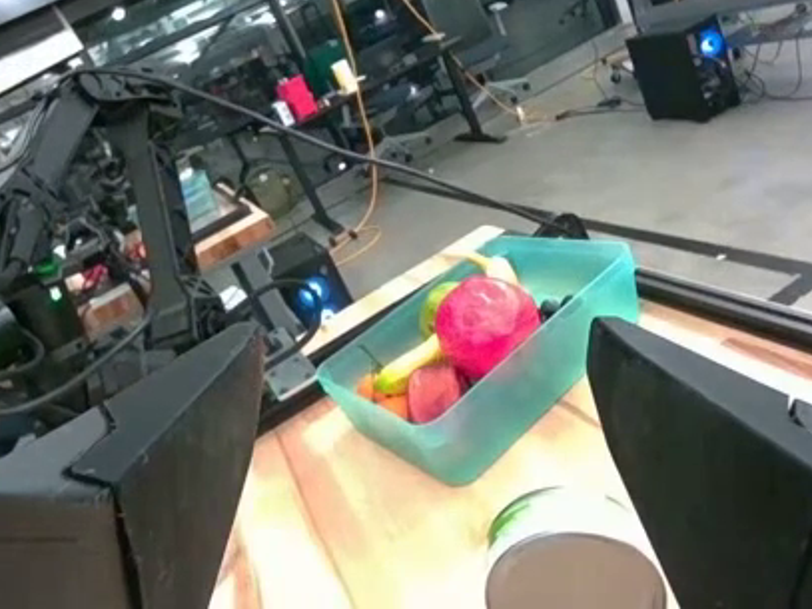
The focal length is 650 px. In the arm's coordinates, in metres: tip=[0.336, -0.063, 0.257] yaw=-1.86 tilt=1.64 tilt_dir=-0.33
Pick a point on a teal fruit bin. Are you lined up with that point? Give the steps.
Teal fruit bin: at (491, 370)
Spot straight below the gripper: below the image
Gap right in the image ≈ -0.013 m
Gap up in the image ≈ 0.324 m
Image right, in the arm's axes = (cos(yaw), sin(yaw)) = (cos(-1.86), sin(-1.86)) = (-0.285, -0.958)
Image up, in the arm's axes = (-sin(yaw), cos(yaw)) = (0.958, -0.285)
Move = gap right * image right + gap up * image up = -0.013 * (-0.285, -0.958) + 0.324 * (0.958, -0.285) = (0.314, -0.080) m
Target = tip + move = (0.336, -0.063) + (0.314, -0.080) = (0.650, -0.143) m
Distance to move = sqrt(0.314^2 + (-0.080)^2) = 0.324 m
Lined up (within 0.02 m)? 0.324 >= 0.02, so no
